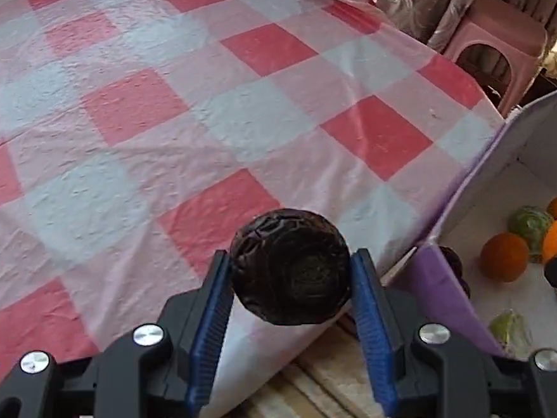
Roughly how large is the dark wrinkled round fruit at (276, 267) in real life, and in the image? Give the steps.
Actual size ≈ 3.6 cm
Edge pixels: (231, 271), (349, 262)
Size in the image = √((349 − 231)² + (271 − 262)²) = 118 px
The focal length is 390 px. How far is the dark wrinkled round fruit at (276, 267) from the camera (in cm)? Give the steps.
Distance from the camera = focal length × actual size ÷ size in the image = 390 × 3.6 ÷ 118 = 11.9 cm
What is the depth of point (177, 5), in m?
0.319
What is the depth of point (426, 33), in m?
1.133
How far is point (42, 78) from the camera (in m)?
0.238
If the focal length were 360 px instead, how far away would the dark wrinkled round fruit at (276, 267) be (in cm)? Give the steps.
Distance from the camera = focal length × actual size ÷ size in the image = 360 × 3.6 ÷ 118 = 11.0 cm
